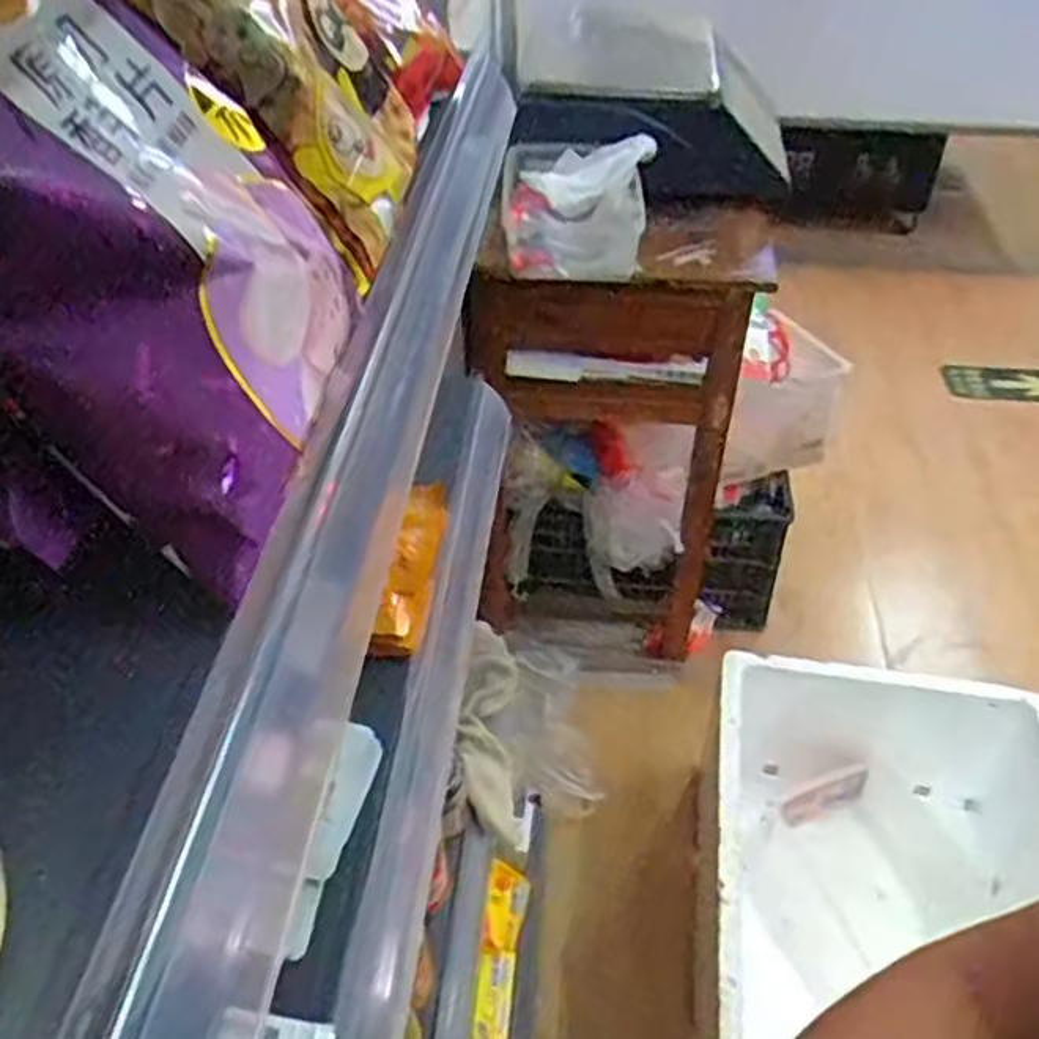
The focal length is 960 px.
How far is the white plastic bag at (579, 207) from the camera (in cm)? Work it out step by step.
Edge pixels: (501, 210), (646, 210)
True span ≈ 18.3 cm
Span in the image = 646 - 501 = 145 px
Depth = focal length × true span / span in the image = 960 × 18.3 / 145 = 121.2 cm
